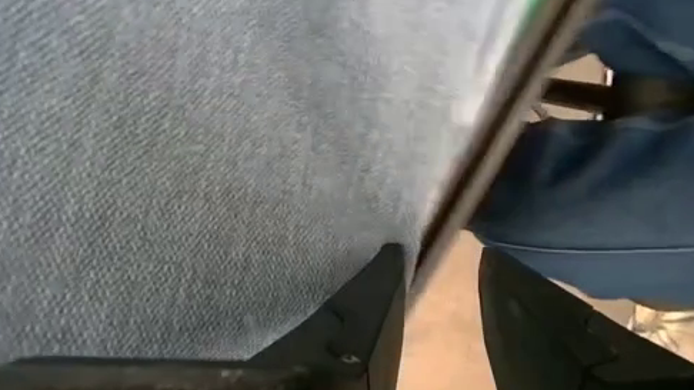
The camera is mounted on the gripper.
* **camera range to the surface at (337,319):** 7 cm
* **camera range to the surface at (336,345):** 6 cm
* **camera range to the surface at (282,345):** 6 cm
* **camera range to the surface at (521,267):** 9 cm
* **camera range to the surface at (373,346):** 6 cm
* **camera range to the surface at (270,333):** 12 cm
